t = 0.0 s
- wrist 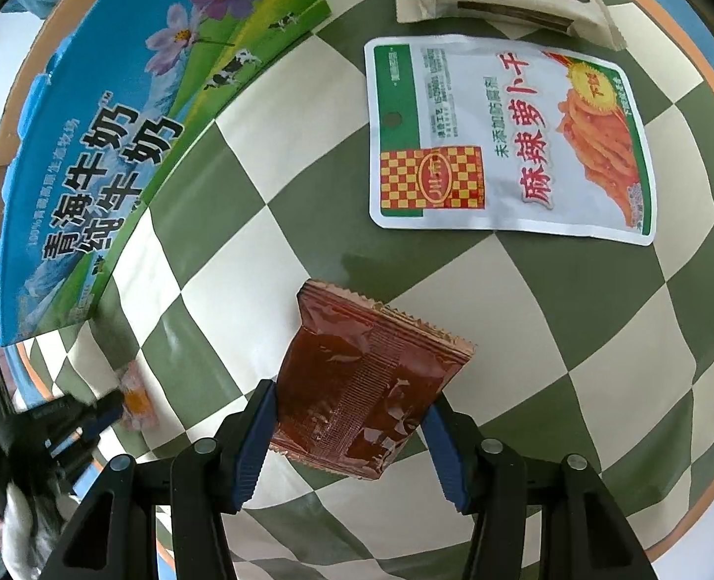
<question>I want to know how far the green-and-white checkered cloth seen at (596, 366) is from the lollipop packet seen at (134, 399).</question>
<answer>14.0 in</answer>
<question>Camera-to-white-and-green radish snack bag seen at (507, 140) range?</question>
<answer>4.9 in</answer>
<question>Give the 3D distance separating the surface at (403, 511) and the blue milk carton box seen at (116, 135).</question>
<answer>11.5 in</answer>
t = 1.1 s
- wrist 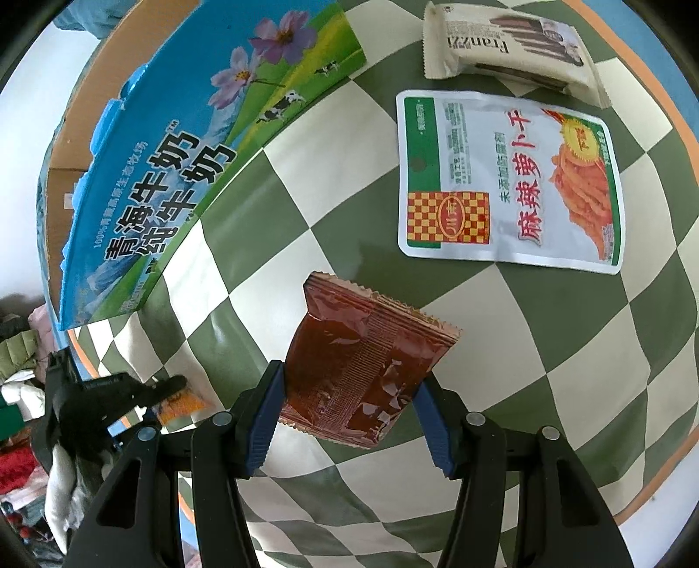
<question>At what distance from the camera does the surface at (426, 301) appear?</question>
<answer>6.3 in</answer>
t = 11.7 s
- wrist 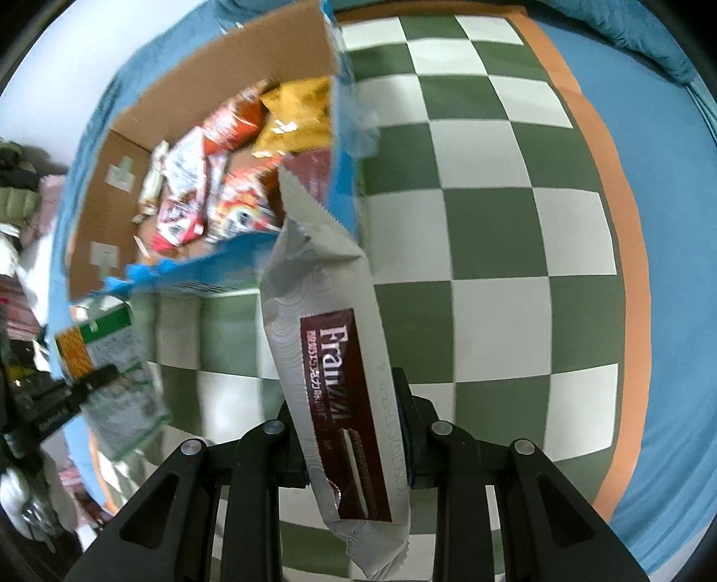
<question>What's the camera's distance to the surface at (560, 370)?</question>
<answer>5.8 in</answer>
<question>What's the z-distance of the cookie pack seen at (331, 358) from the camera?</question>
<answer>2.7 in</answer>
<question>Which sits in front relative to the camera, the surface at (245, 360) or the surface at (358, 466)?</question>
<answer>the surface at (358, 466)</answer>
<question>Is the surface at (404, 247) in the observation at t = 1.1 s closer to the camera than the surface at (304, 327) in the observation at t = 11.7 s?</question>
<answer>no</answer>
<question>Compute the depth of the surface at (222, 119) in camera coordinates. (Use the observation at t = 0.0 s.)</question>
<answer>6.6 in</answer>
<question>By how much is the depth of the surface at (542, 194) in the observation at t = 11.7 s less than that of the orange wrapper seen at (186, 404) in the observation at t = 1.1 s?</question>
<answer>2.8 in</answer>
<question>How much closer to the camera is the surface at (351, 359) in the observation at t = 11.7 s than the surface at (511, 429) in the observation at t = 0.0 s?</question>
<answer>2.8 in</answer>
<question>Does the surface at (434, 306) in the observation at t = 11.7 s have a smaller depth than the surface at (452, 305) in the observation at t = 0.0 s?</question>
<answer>no</answer>
